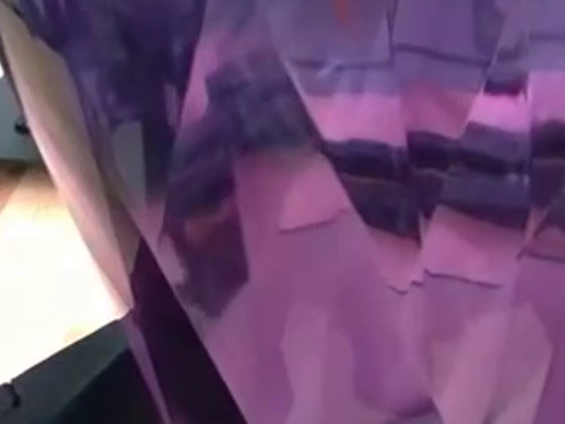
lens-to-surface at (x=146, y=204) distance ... 2.6 in
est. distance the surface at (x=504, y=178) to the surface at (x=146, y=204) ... 1.4 in
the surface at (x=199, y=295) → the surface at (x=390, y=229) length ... 0.9 in
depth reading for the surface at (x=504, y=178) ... 2.4 in
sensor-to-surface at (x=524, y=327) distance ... 2.7 in
